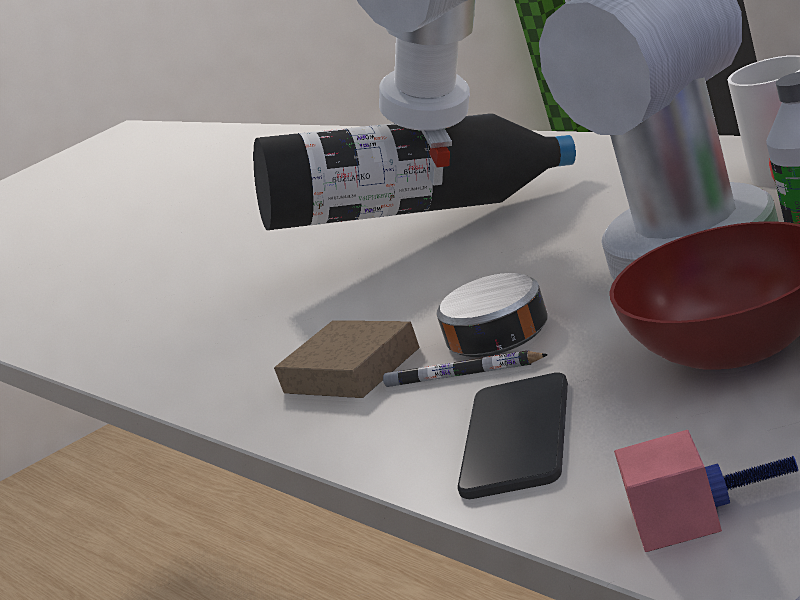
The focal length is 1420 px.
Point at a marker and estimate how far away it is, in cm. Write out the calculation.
Pixel: (461, 368)
Endpoints: (383, 380), (547, 354)
Size in the image = sqrt((547 - 383)**2 + (380 - 354)**2) = 166 px
Real size ~ 13.3 cm
Distance = focal length * real size / size in the image = 1420 * 13.3 / 166 = 113.8 cm
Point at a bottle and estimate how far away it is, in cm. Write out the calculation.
Pixel: (396, 170)
Endpoints: (255, 184), (575, 149)
Size in the image = sqrt((575 - 255)**2 + (184 - 149)**2) = 322 px
Real size ~ 31.6 cm
Distance = focal length * real size / size in the image = 1420 * 31.6 / 322 = 139.4 cm
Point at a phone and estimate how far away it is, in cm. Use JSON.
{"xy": [515, 436], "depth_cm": 96.5}
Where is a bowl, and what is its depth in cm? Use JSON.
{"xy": [715, 289], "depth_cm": 104.8}
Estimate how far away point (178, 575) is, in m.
2.73
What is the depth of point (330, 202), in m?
1.32
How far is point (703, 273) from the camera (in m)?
1.05
